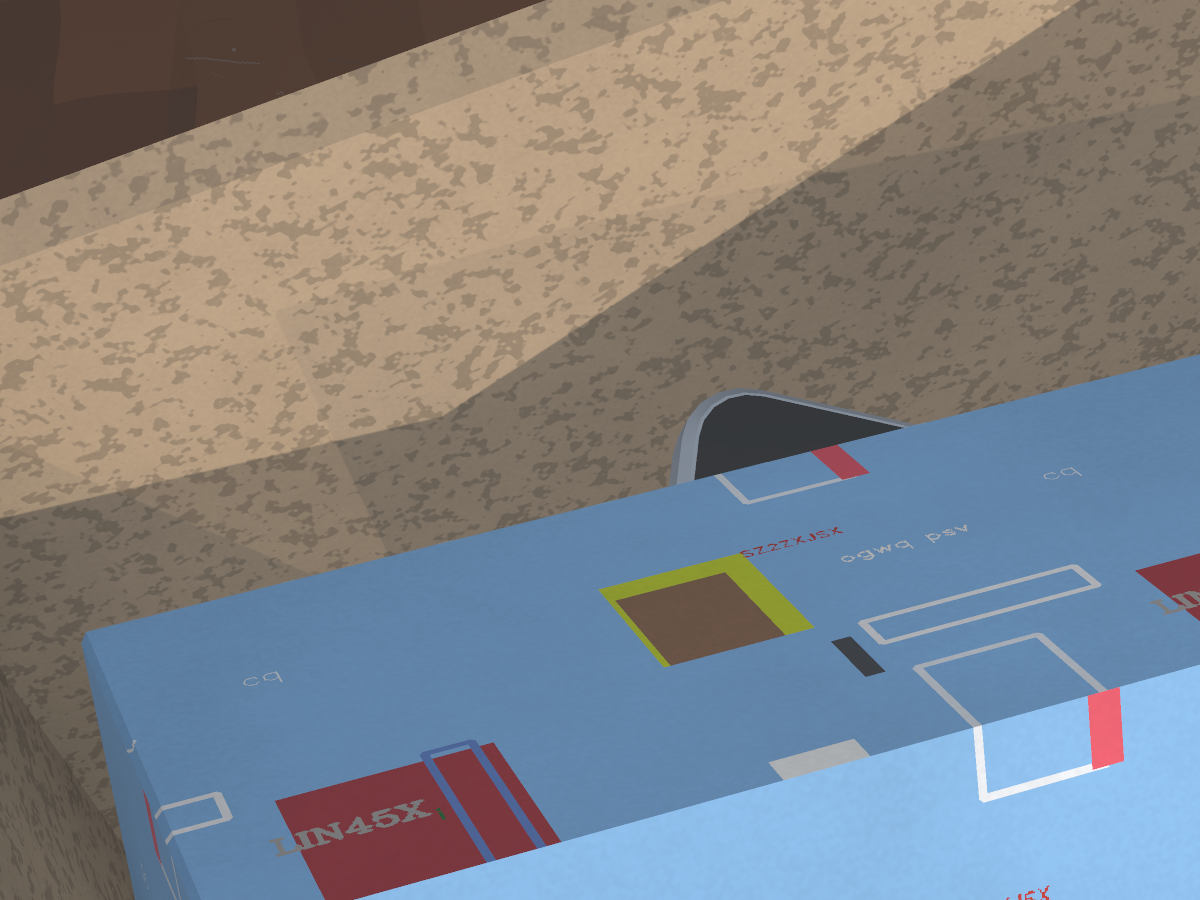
Point [136, 143] is how far from the camera?
=> 61.8cm
How far away does point [728, 422] sit from the point where this was shot?
=> 40.9cm
In this picture, how far from the camera is point [970, 156]?
=> 42.5cm
what is distance of point [691, 479] to the camera
=> 40.4cm
